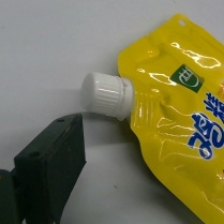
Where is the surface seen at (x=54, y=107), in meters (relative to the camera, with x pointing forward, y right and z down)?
(0.132, -0.031, -0.002)

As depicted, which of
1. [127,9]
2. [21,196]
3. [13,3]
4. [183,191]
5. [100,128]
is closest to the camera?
[21,196]

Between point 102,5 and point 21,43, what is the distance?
0.079m

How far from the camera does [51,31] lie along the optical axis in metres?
0.162

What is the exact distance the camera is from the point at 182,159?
0.381 feet

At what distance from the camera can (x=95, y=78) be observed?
0.404ft

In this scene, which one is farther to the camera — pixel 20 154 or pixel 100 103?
pixel 100 103

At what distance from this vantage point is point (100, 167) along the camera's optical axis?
0.121 m

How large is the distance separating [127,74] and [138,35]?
6.2 cm

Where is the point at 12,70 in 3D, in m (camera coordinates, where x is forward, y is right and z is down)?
(0.137, -0.054, -0.023)

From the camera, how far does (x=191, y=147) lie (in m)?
0.119

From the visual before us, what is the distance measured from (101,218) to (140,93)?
0.066 metres

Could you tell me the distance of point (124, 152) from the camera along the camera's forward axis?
5.09 inches

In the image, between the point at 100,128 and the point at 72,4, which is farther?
the point at 72,4

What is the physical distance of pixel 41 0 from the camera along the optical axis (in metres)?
0.175

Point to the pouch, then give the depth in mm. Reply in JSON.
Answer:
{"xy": [193, 120], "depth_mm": 127}

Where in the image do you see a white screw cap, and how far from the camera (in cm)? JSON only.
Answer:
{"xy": [102, 95], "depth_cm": 12.2}

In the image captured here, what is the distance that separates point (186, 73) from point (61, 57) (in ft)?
0.271

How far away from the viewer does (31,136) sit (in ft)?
0.392
